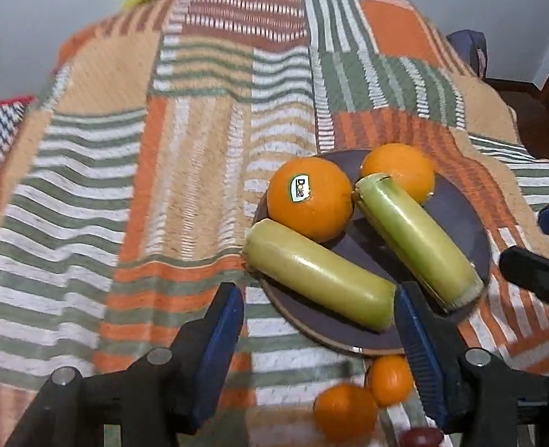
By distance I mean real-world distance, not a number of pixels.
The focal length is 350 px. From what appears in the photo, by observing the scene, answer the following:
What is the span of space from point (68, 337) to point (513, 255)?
0.26 meters

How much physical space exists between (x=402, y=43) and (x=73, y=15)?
1132 millimetres

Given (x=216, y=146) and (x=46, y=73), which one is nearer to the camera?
(x=216, y=146)

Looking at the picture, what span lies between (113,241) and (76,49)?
31.0 cm

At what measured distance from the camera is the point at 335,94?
384 mm

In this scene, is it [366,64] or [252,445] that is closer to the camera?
[252,445]

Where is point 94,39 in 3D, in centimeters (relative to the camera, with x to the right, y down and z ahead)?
(-24.8, -23.4, 36.5)

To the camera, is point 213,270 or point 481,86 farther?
point 481,86

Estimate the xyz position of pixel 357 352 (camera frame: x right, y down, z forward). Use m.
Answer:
(0.055, 0.089, 0.220)

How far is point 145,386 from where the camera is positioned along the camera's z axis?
0.07 m

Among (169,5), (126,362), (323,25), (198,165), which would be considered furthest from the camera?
(323,25)

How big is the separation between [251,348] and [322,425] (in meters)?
0.07

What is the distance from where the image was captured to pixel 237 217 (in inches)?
10.77

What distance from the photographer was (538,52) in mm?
1422

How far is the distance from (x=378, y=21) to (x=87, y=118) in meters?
0.46

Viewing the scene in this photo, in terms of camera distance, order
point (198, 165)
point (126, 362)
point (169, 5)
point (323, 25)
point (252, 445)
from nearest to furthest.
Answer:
point (252, 445) → point (126, 362) → point (198, 165) → point (169, 5) → point (323, 25)

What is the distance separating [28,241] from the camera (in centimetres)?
23.5

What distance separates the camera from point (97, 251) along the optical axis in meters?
0.26

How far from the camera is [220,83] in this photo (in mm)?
361

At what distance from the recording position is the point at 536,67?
151.5cm

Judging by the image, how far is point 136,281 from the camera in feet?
0.80

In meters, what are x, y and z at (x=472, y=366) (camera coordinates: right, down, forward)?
(0.046, 0.035, 0.068)

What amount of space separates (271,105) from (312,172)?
0.512 feet
